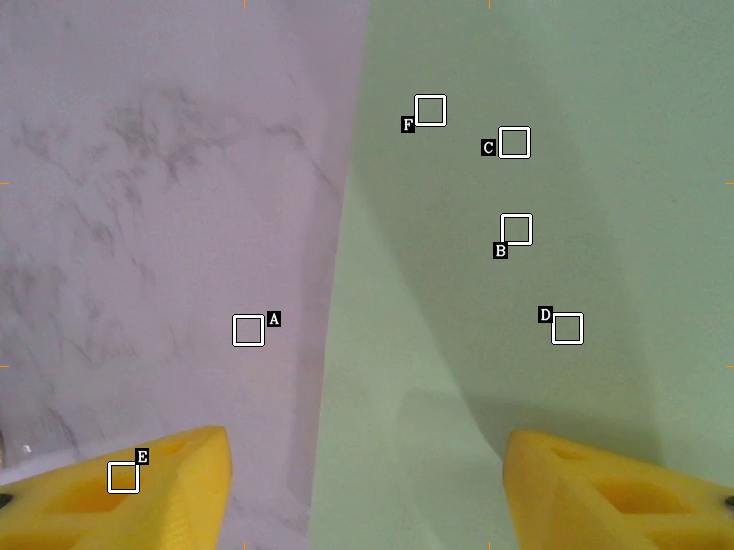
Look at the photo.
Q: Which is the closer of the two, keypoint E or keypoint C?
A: keypoint E
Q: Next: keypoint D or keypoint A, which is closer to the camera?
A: keypoint D
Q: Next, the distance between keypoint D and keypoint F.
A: around 2.2 inches
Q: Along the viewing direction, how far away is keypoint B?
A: around 3.6 inches
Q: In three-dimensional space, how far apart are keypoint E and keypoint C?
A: around 3.6 inches
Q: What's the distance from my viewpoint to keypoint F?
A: around 4.0 inches
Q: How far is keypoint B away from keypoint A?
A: around 3.7 inches
